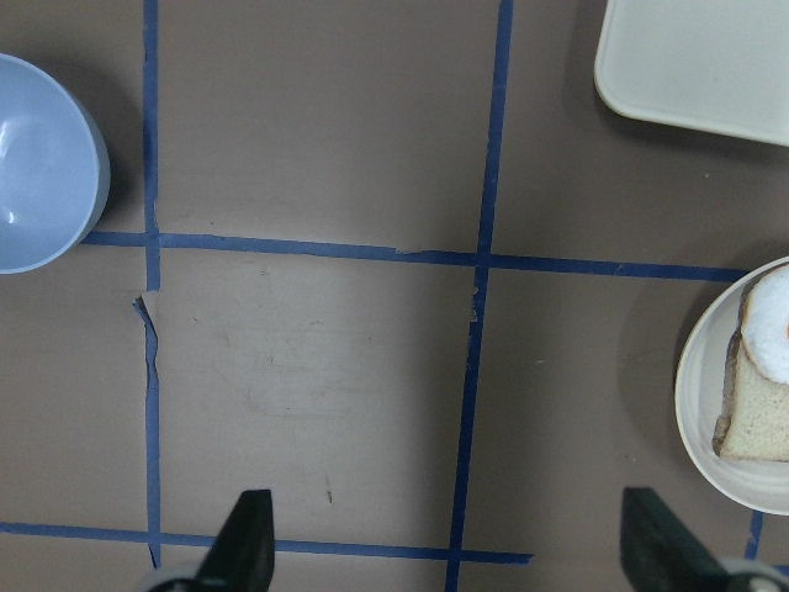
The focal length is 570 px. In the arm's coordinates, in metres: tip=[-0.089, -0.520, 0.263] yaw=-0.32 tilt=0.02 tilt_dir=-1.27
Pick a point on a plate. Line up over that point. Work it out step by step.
Plate: pixel (757, 484)
Going straight down, the gripper lands at: (412, 328)
Error right in the image: about 0.263 m
Error up in the image: about -0.125 m
Image right, in the arm's axes = (cos(yaw), sin(yaw)) = (cos(-0.32), sin(-0.32)) = (0.949, -0.315)
Image up, in the arm's axes = (-sin(yaw), cos(yaw)) = (0.315, 0.949)
Move = error right * image right + error up * image up = 0.263 * (0.949, -0.315) + (-0.125) * (0.315, 0.949) = (0.210, -0.201) m
Target = tip + move = (-0.089, -0.520) + (0.210, -0.201) = (0.121, -0.721) m
Distance to move = sqrt(0.210^2 + (-0.201)^2) = 0.291 m
Lined up before moving (within 0.02 m)? 0.291 >= 0.02, so no
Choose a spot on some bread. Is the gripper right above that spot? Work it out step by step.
Bread: pixel (752, 426)
Going straight down, the gripper lands at: (412, 328)
Error right in the image: about 0.250 m
Error up in the image: about -0.076 m
Image right, in the arm's axes = (cos(yaw), sin(yaw)) = (cos(-0.32), sin(-0.32)) = (0.949, -0.315)
Image up, in the arm's axes = (-sin(yaw), cos(yaw)) = (0.315, 0.949)
Move = error right * image right + error up * image up = 0.250 * (0.949, -0.315) + (-0.076) * (0.315, 0.949) = (0.213, -0.151) m
Target = tip + move = (-0.089, -0.520) + (0.213, -0.151) = (0.124, -0.671) m
Distance to move = sqrt(0.213^2 + (-0.151)^2) = 0.261 m
Lined up (within 0.02 m)? 0.261 >= 0.02, so no
